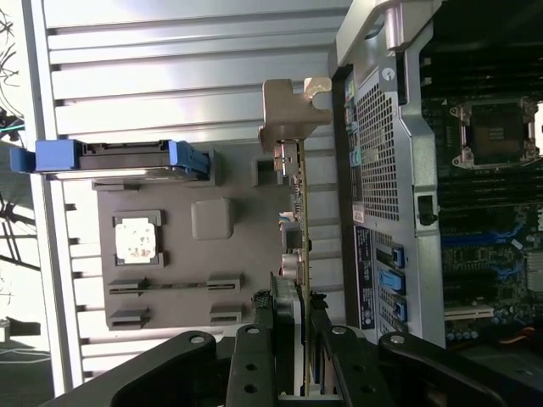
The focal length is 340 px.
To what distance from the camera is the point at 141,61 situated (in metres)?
0.380

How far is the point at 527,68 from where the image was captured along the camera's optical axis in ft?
1.189

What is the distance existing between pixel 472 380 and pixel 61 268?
0.428 m

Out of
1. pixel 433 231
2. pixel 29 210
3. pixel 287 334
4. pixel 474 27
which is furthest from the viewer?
pixel 29 210

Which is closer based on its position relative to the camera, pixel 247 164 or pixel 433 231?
pixel 433 231

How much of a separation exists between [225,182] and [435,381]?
0.318 m

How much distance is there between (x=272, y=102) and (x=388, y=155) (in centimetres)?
15.7

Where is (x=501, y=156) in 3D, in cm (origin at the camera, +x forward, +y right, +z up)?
(36.8, 25.6, 5.7)

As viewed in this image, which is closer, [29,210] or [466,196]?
[466,196]

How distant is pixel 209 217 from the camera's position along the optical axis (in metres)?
0.242

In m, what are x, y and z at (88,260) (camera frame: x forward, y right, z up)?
(0.389, -0.213, -0.062)

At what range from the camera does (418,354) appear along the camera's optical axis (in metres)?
0.093

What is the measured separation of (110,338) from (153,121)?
262 mm

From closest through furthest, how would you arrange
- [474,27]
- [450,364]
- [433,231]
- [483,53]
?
[450,364] < [433,231] < [474,27] < [483,53]

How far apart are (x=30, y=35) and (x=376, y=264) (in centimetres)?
47.2

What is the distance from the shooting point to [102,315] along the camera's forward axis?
39.3 cm

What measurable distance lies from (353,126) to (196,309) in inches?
10.50

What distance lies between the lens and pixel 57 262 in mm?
390

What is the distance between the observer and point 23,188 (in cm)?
124.4

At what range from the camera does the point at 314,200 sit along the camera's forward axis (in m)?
0.390

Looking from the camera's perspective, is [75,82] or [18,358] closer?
[75,82]

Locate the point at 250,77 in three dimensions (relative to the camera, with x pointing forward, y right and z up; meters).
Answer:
(0.381, -0.023, 0.149)

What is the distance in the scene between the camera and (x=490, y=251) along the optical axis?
374 millimetres
